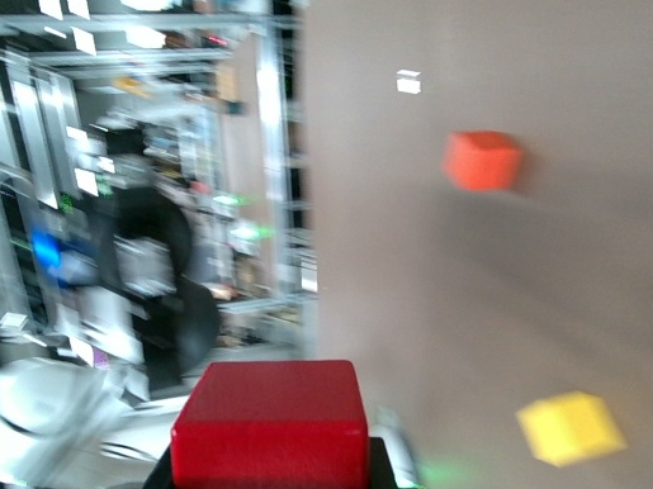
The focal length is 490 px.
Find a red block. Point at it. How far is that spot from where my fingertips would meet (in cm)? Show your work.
Where the fingertips would meet: pixel (282, 460), depth: about 16.4 cm
Red block: pixel (270, 435), depth: about 12.4 cm
Forward = object depth - fingertip depth = 12.4 - 16.4 = -4.0 cm
Right of the fingertips: about 0.0 cm
Down from the fingertips: about -2.1 cm
Distance = sqrt(forward^2 + right^2 + down^2) = sqrt((-4.0)^2 + 0.0^2 + (-2.1)^2) = 4.5 cm
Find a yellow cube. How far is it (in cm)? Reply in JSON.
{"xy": [569, 428], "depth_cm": 45.7}
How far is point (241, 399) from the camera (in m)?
0.138
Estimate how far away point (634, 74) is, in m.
0.382
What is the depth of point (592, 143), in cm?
42.9
